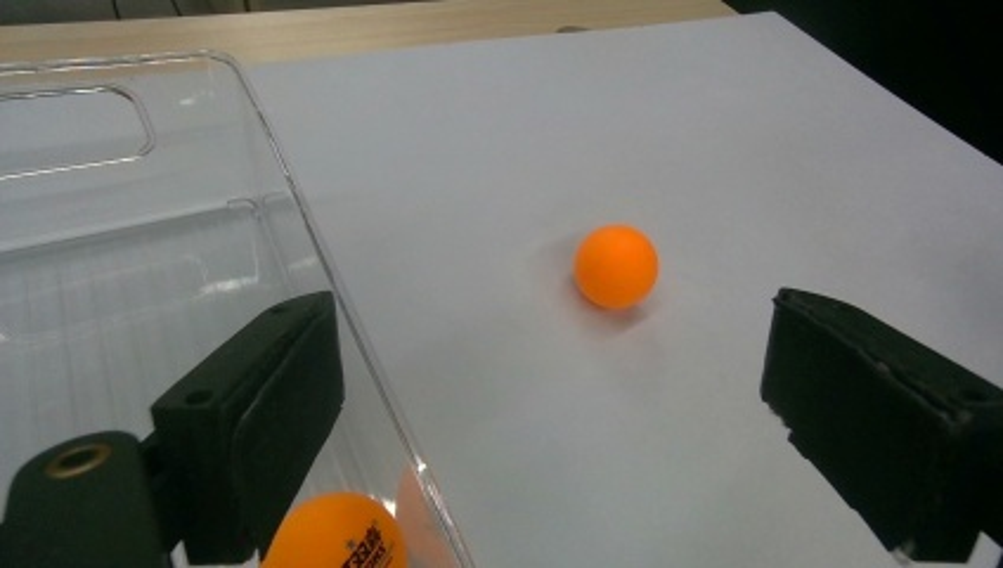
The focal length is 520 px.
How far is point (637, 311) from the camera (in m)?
0.262
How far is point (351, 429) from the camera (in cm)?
19.5
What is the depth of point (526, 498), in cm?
19.4
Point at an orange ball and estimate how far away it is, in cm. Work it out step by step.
Position in the image: (618, 254)
Edge pixels: (616, 226), (616, 308)
Span in the image = 308 - 226 = 82 px
True span ≈ 3.9 cm
Distance = focal length × true span / span in the image = 520 × 3.9 / 82 = 24.7 cm
